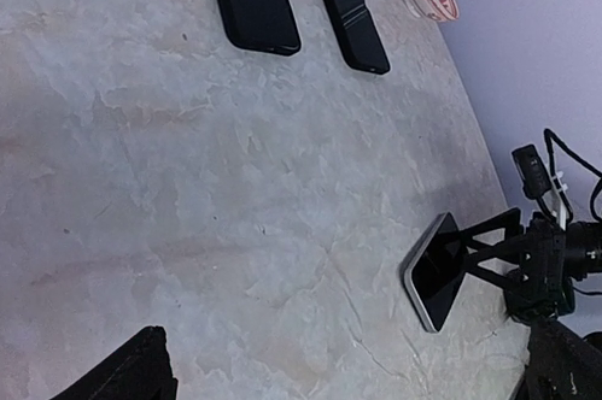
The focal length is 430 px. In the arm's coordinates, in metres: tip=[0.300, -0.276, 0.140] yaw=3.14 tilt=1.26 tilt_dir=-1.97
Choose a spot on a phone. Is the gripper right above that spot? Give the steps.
Phone: at (258, 17)
Going straight down, the gripper lands at: (131, 361)
Offset right in the image: about 0.034 m
Offset up in the image: about 0.256 m
Image right, in the arm's axes = (cos(yaw), sin(yaw)) = (cos(3.14), sin(3.14)) = (-1.000, 0.002)
Image up, in the arm's axes = (-sin(yaw), cos(yaw)) = (-0.002, -1.000)
Move = offset right * image right + offset up * image up = 0.034 * (-1.000, 0.002) + 0.256 * (-0.002, -1.000) = (-0.035, -0.256) m
Goal = tip + move = (0.300, -0.276) + (-0.035, -0.256) = (0.265, -0.532) m
Length of the move = sqrt((-0.035)^2 + (-0.256)^2) = 0.258 m
Lined up (within 0.02 m)? 0.258 >= 0.02, so no
